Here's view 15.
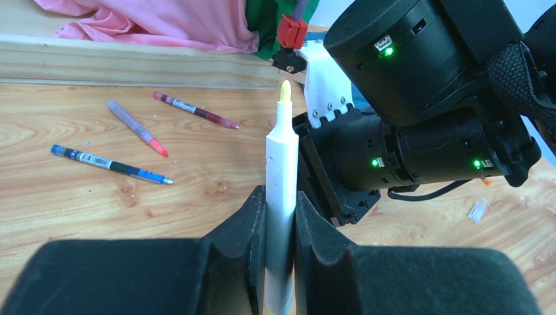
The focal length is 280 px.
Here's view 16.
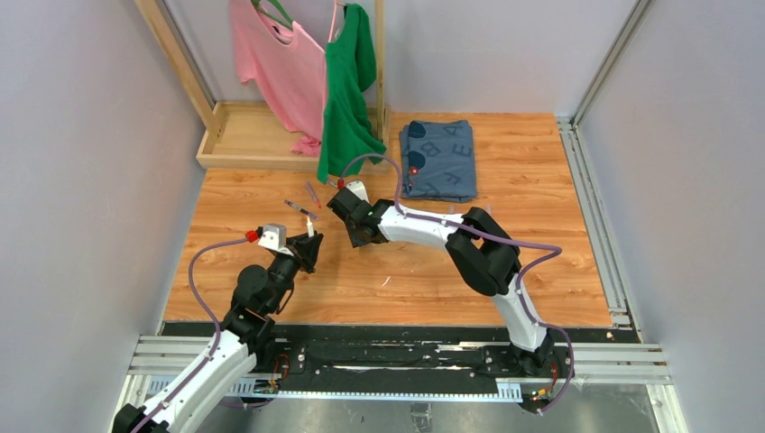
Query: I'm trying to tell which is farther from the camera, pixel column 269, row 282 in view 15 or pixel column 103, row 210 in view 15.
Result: pixel column 103, row 210 in view 15
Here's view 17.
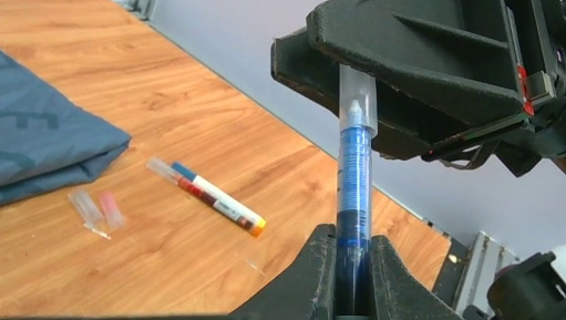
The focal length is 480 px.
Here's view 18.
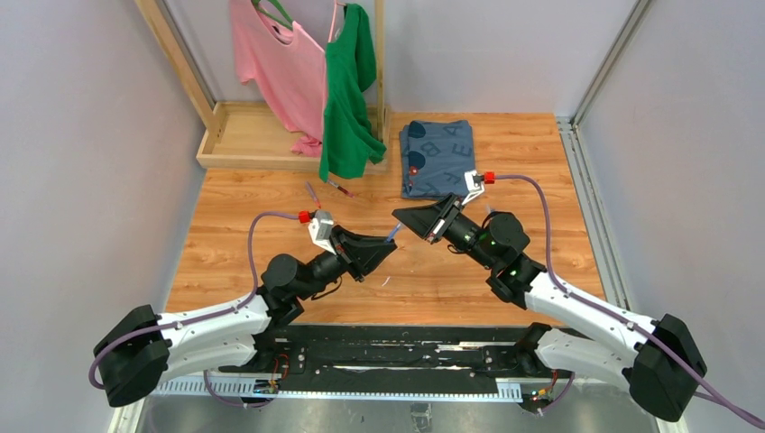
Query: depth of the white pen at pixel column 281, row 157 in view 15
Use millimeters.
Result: 105
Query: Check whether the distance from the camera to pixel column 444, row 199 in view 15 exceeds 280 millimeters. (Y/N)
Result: Y
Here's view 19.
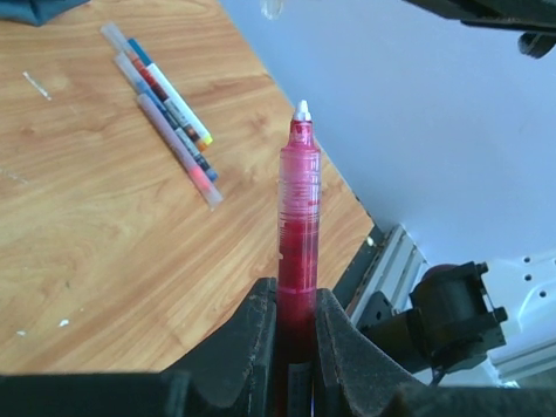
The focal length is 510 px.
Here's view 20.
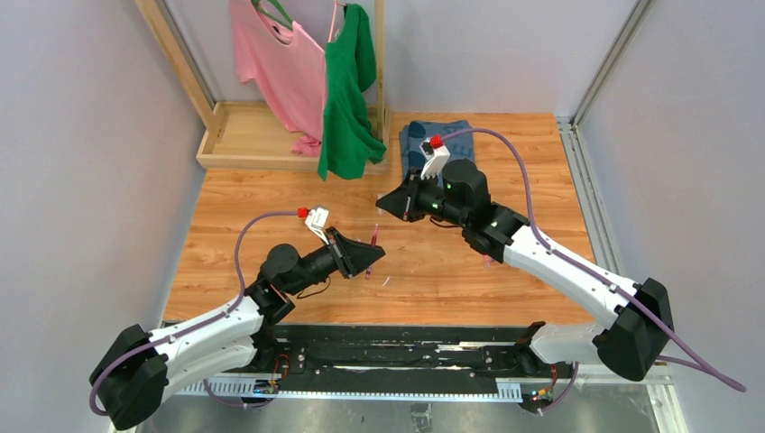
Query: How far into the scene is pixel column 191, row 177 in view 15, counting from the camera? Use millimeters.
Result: 311
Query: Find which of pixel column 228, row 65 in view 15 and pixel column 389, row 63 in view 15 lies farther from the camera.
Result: pixel column 228, row 65 in view 15
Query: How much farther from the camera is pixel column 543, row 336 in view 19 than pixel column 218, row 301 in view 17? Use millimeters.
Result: 314
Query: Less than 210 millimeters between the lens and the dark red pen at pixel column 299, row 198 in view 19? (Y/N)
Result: Y
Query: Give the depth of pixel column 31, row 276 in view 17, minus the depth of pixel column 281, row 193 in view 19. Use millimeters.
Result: 273
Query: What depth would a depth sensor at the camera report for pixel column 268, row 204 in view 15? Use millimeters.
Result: 113
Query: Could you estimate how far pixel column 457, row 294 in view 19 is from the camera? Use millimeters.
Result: 451
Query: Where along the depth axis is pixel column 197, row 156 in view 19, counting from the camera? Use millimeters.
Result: 478
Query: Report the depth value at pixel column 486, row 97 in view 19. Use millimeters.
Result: 697
